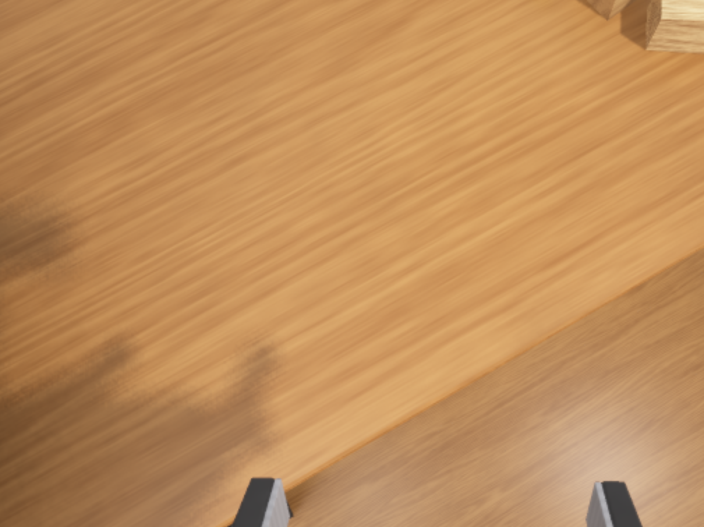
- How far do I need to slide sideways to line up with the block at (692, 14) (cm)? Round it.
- right by 15 centimetres
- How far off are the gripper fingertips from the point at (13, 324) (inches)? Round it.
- 14 inches
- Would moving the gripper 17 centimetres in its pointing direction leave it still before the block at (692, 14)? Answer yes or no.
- yes
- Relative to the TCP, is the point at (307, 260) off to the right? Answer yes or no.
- no
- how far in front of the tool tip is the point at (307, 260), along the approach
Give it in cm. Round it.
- 23 centimetres
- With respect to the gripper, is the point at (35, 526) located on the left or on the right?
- left
